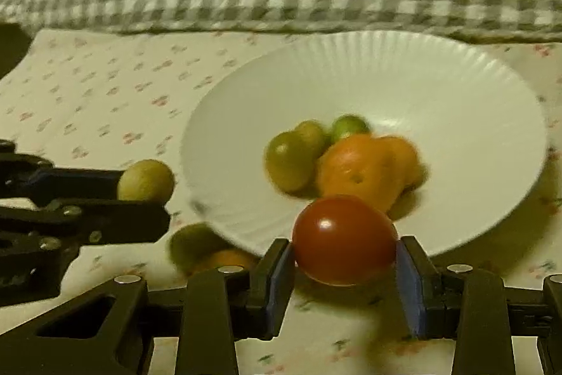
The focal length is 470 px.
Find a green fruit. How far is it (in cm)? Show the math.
Location: (287, 155)
Opposite edges: (272, 139), (306, 185)
Span in pixels = √((306 - 272)² + (185 - 139)²) = 57 px
True span ≈ 3.1 cm
Depth = focal length · true span / span in pixels = 470 · 3.1 / 57 = 25.6 cm
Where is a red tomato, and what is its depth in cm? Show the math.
Location: (344, 241)
Opposite edges: (344, 196), (344, 285)
Span in pixels = 285 - 196 = 89 px
True span ≈ 2.7 cm
Depth = focal length · true span / span in pixels = 470 · 2.7 / 89 = 14.3 cm
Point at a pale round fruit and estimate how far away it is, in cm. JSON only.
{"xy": [150, 181], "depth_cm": 18.3}
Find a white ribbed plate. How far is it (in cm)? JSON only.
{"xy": [470, 115], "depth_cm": 29.0}
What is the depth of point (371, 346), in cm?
19.9
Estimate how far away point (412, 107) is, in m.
0.32
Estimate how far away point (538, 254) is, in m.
0.23
